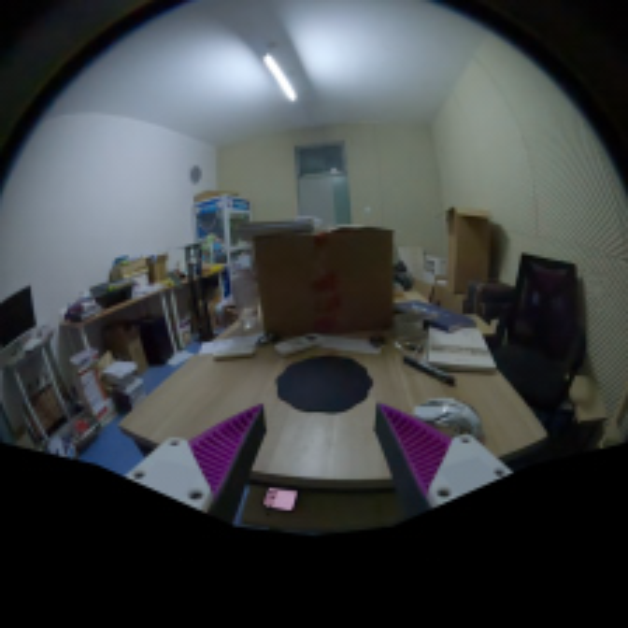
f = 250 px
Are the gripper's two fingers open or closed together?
Open, with a gap between them.
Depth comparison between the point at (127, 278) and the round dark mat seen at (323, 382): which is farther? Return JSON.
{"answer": "point at (127, 278)"}
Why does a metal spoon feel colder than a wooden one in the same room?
Metal conducts heat away from your hand faster than wood does, even though both are at the same temperature.
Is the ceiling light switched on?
Yes, it's lit.
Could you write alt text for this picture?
A fisheye view from a gripper with purple ridged fingers facing a wooden table with a dark mat and a cardboard box in a cluttered room.
